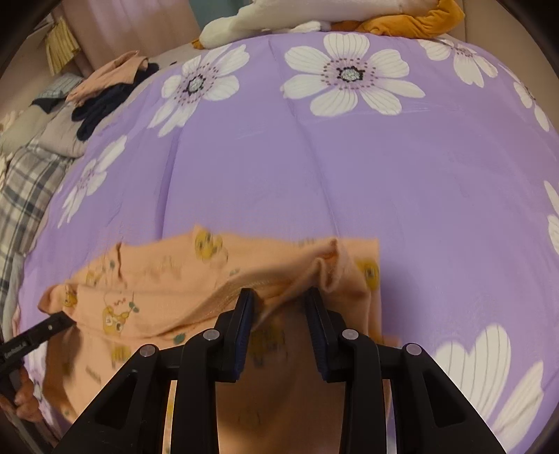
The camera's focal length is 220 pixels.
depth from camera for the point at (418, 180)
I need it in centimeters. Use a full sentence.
The camera is separated from the point at (418, 180) by 15.4 cm.
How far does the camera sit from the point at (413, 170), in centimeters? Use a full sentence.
In camera coordinates, the point at (413, 170) has a depth of 16.0 cm.
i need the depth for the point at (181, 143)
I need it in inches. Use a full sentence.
The z-distance from the camera to the point at (181, 143) is 10.5 in.
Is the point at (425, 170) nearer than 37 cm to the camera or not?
Yes.
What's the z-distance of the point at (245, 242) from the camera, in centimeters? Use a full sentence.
The distance from the camera to the point at (245, 242) is 15.4 cm.
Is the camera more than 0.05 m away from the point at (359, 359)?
Yes.
